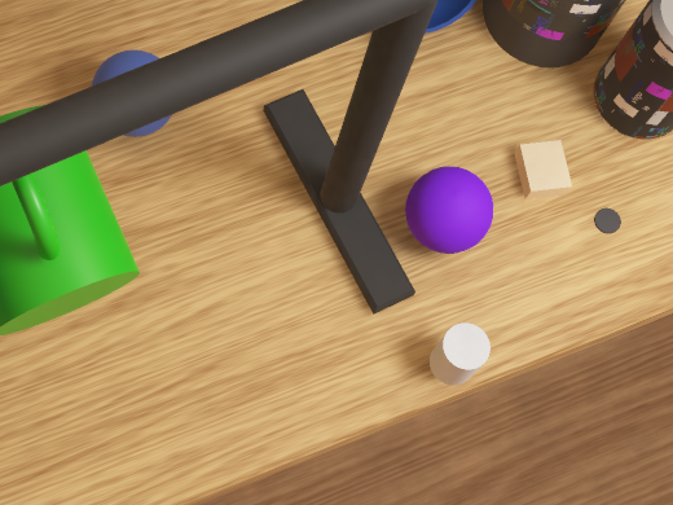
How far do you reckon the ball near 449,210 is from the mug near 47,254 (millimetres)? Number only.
309
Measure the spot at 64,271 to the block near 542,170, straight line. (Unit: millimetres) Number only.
390
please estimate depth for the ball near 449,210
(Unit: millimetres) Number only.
810
